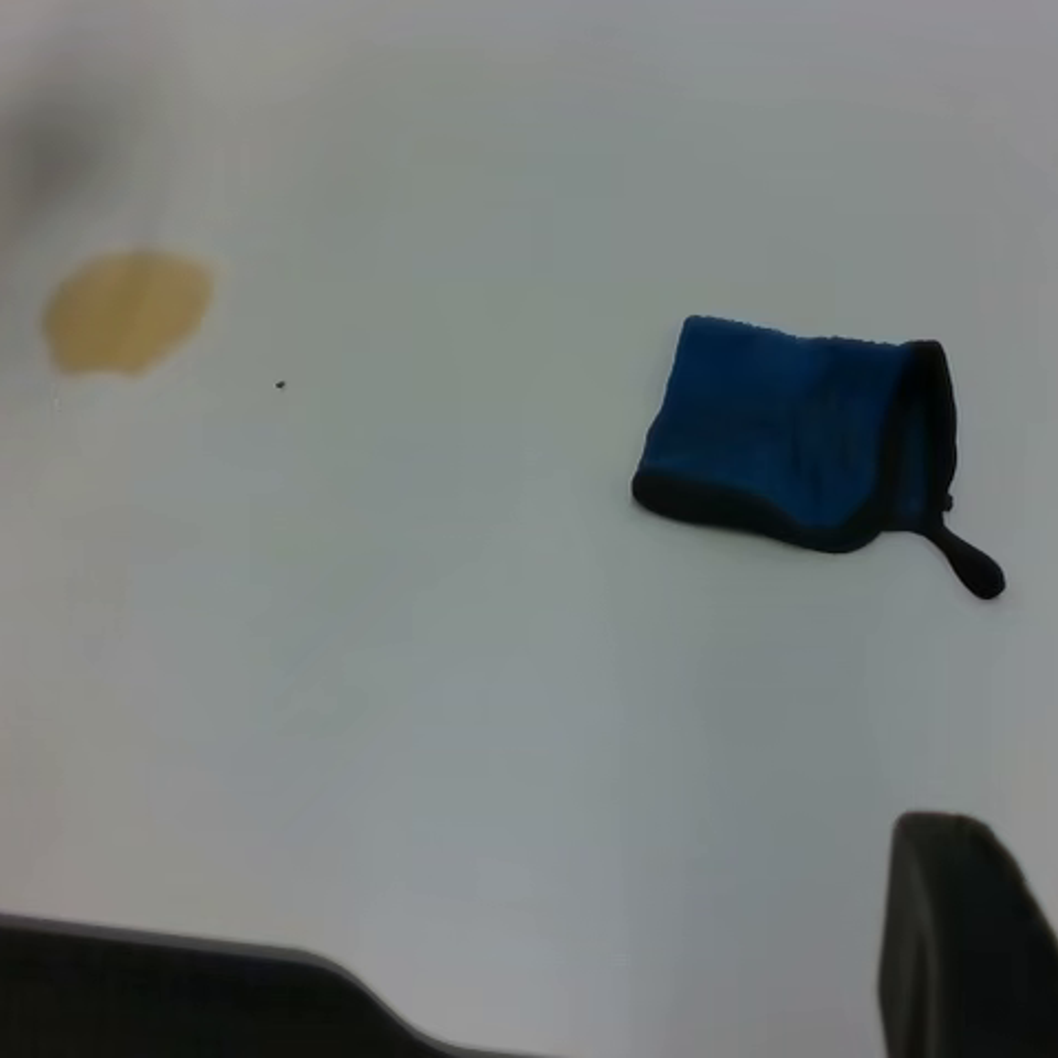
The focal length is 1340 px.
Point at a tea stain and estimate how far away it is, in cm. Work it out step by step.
Position in the image: (124, 309)
Edge pixels: (45, 314), (203, 314)
Apparent span = 203 - 45 = 158 px
Physical span ~ 7.2 cm
Distance from the camera = focal length * physical span / apparent span = 1340 * 7.2 / 158 = 61.1 cm
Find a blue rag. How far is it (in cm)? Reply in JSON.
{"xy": [810, 441], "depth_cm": 57.2}
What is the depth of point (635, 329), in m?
0.617
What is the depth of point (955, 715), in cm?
51.3
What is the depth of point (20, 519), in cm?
56.2
